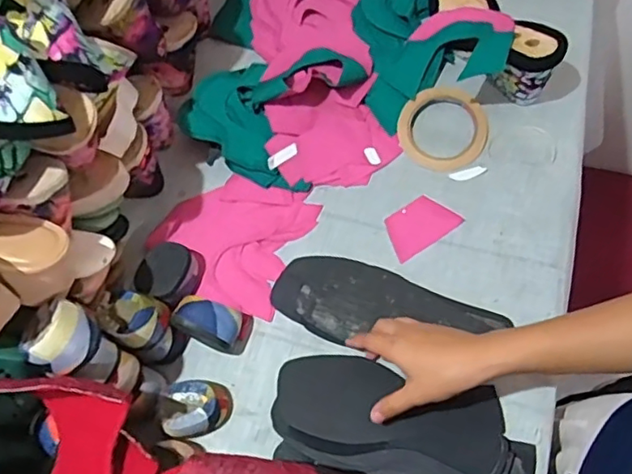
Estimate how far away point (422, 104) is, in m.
0.659
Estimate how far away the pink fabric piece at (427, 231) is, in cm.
63.3
